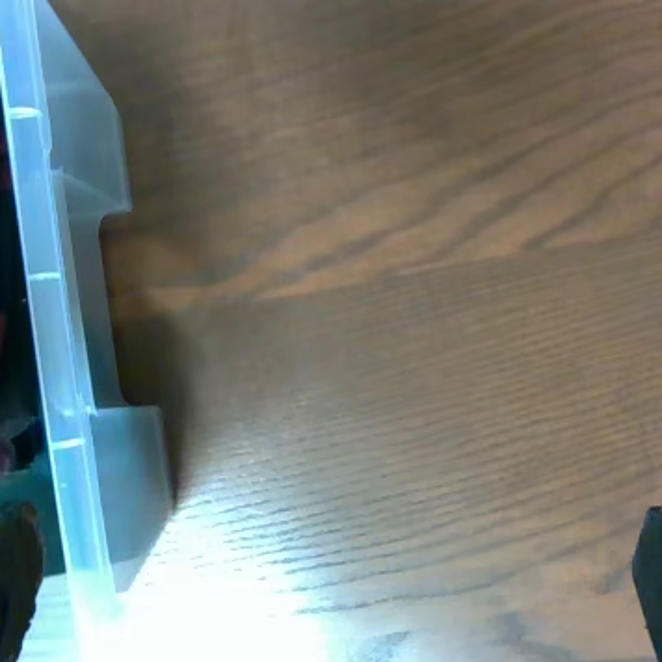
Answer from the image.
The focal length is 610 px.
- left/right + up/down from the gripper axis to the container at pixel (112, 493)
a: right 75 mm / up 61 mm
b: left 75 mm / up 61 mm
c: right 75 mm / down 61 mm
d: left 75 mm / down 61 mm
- d
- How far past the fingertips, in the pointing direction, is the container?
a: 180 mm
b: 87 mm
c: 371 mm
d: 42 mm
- b
